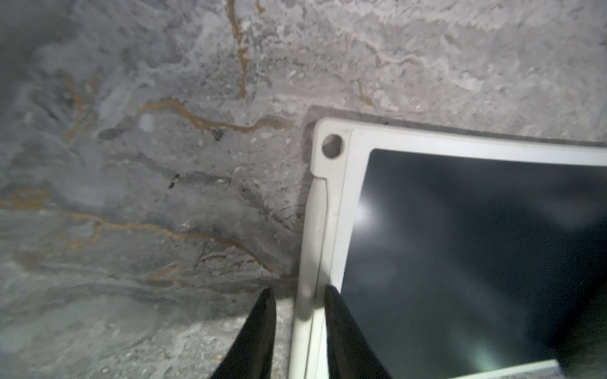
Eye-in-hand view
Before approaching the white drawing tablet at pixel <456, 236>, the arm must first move 6.9 centimetres to the right and 2.5 centimetres up.
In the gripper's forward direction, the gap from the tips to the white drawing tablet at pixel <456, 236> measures 1.1 centimetres.
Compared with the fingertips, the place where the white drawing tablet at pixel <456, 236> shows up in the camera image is higher.
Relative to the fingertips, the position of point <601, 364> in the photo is lower.
